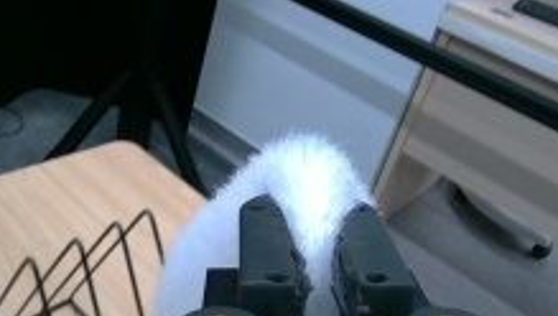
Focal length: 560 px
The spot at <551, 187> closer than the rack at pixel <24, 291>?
No.

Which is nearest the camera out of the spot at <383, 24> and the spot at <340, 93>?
The spot at <383, 24>.

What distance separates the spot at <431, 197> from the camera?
2.04 m.

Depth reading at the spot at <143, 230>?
0.63 m.

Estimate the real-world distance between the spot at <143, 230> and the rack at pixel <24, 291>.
0.15 m.

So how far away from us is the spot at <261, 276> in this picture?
0.08 m.

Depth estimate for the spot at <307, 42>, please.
1.65 m.

